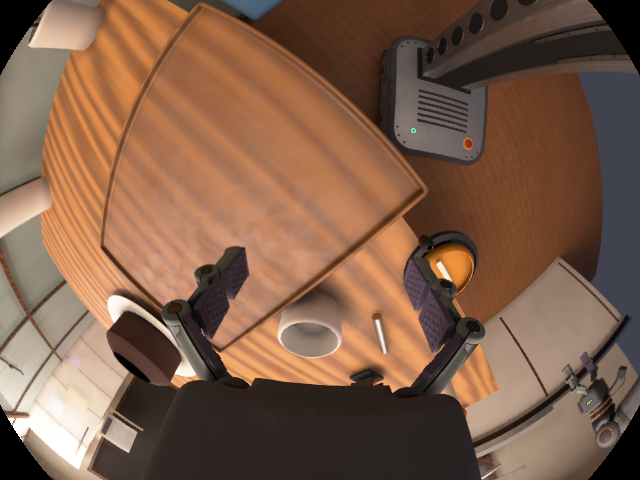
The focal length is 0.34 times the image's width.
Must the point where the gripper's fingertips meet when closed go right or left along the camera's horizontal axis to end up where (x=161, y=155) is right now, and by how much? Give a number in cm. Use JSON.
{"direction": "left", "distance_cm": 21.1}

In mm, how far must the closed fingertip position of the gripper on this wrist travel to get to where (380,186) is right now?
125

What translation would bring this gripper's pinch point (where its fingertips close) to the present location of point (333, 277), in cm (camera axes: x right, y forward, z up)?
(1.4, 15.8, -3.5)

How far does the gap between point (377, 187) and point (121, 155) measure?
37.1 centimetres

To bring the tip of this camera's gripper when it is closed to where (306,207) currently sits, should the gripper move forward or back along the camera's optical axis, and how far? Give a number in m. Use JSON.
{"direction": "forward", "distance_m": 0.098}

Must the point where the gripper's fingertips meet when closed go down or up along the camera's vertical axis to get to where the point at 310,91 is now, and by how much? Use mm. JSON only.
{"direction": "up", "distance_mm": 164}

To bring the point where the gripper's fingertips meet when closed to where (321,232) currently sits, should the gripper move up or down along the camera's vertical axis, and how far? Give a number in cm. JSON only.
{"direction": "up", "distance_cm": 2.6}

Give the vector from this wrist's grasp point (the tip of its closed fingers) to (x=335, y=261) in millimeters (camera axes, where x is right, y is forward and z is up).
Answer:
(14, 124, -9)

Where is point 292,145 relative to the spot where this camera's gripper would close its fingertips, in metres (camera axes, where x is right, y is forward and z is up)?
(-0.033, 0.068, 0.114)

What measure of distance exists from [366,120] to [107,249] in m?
0.526

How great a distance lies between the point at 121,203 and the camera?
0.251 m

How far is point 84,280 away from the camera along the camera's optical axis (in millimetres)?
373

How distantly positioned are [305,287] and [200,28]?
363 millimetres

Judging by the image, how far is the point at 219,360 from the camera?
62mm

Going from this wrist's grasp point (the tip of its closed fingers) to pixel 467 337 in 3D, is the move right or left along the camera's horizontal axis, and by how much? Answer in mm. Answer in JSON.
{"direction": "right", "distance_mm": 58}

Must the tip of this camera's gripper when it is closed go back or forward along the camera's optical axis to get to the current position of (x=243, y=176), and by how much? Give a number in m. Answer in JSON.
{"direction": "forward", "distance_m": 0.086}

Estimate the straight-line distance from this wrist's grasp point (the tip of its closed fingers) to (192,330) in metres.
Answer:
0.090

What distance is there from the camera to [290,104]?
7.36 inches

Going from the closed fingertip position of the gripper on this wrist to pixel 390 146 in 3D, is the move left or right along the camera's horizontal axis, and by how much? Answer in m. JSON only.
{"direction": "right", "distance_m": 0.064}

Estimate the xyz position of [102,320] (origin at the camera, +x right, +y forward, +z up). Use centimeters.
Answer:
(-77.8, 45.4, -28.8)
